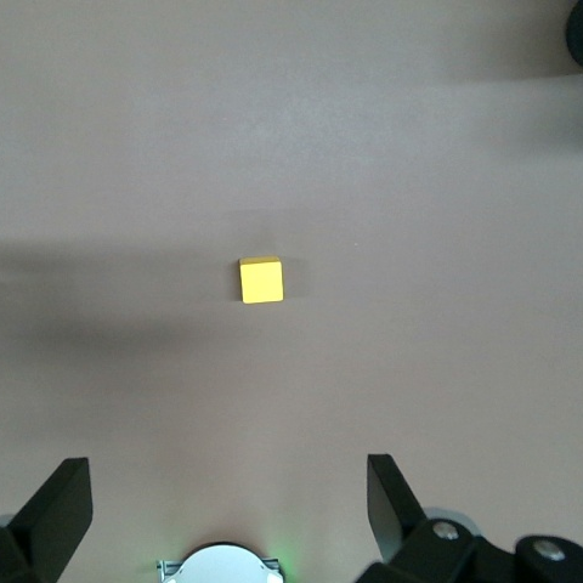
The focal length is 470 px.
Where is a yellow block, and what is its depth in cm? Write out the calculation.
Position in the image: (261, 286)
Endpoints: (260, 258), (263, 301)
Span in the image = √((263 − 260)² + (301 − 258)²) = 43 px
Real span ≈ 5.3 cm
Distance from the camera = focal length × real span ÷ span in the image = 470 × 5.3 ÷ 43 = 57.9 cm
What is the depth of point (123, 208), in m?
0.591
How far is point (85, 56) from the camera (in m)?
0.546
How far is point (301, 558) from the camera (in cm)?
73.4
